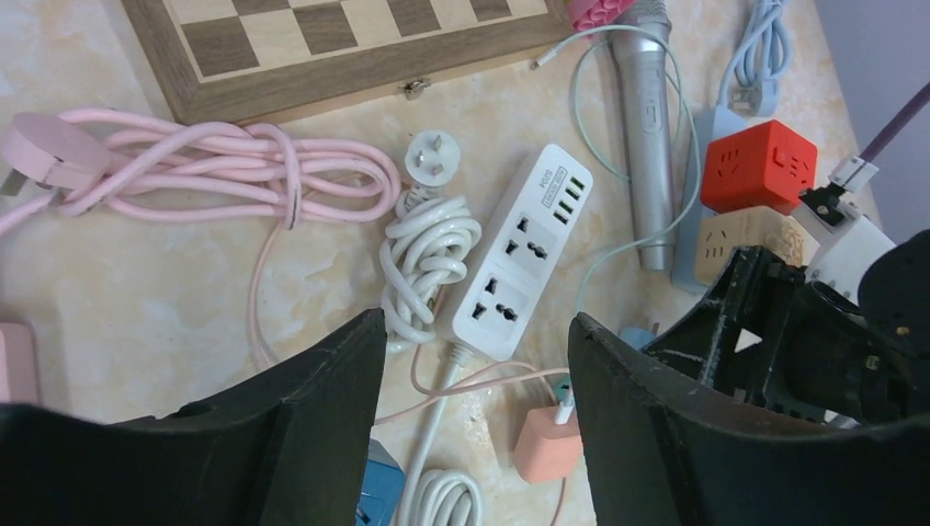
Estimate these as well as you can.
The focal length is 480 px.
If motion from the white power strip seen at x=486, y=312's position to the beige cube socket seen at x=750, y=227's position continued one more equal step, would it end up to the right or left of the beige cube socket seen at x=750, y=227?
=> right
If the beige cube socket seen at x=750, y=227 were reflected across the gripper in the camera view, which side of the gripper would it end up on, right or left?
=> left
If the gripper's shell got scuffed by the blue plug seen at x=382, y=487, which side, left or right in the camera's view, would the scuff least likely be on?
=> right
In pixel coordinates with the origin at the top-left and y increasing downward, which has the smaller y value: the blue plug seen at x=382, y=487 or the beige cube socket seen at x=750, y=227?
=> the beige cube socket
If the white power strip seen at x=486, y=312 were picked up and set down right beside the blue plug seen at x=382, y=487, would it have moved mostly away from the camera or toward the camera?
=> toward the camera
